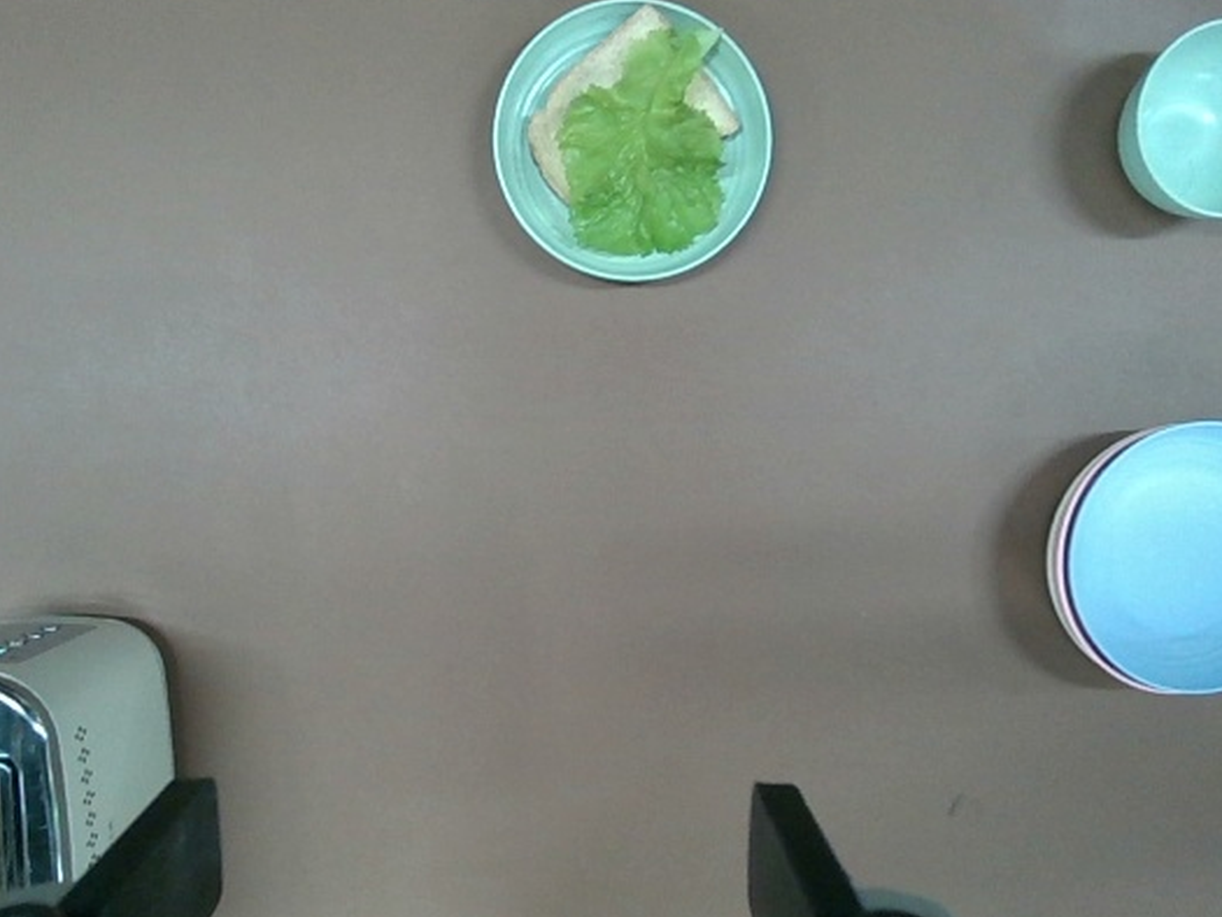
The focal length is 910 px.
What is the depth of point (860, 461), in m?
0.68
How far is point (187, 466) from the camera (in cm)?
66.9
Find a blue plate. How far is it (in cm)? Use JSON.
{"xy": [1183, 559], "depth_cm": 67.9}
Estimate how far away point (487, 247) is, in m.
0.67
